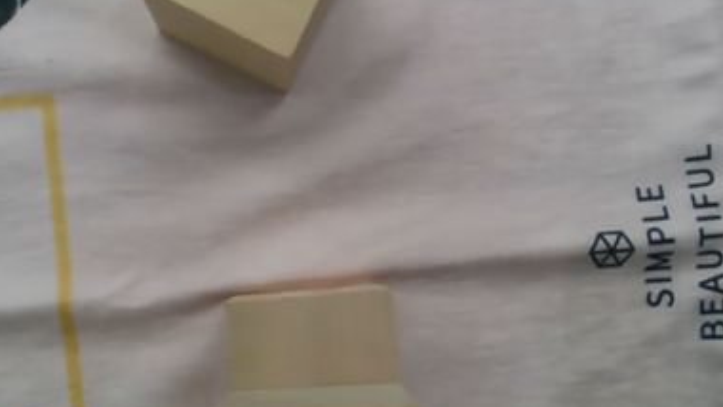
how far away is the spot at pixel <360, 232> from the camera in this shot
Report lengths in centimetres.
36.0 centimetres
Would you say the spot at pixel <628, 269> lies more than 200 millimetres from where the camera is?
yes
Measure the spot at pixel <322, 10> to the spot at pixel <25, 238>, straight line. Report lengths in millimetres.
152 millimetres
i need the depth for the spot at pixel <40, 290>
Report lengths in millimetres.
347 millimetres
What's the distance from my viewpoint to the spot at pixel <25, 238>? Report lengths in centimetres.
34.9 centimetres
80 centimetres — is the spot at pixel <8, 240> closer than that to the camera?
yes
